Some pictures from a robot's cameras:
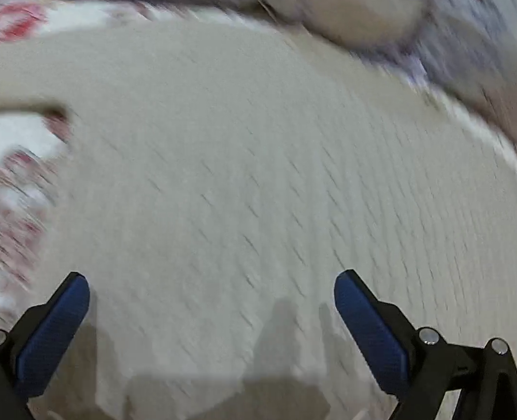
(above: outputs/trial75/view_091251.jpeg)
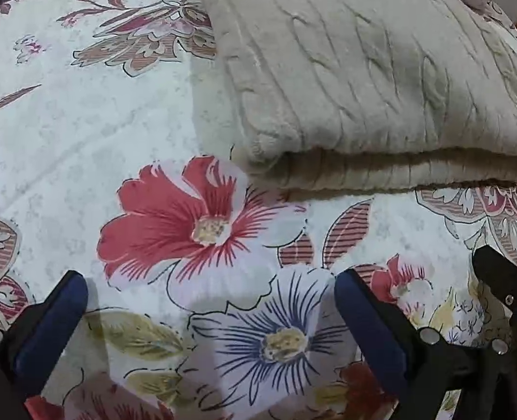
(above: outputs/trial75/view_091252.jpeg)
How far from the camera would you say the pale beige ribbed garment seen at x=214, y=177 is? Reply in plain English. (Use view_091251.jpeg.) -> Roughly 17.0 cm from the viewpoint.
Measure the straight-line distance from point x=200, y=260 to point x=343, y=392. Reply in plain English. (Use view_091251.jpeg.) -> 10.4 cm
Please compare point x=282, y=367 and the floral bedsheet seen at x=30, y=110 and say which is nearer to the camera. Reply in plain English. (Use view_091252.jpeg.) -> Point x=282, y=367 is the nearer one.
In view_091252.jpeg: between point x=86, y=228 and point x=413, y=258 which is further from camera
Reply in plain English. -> point x=413, y=258
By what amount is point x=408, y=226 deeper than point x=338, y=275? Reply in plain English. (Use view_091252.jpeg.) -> Roughly 2.4 cm.
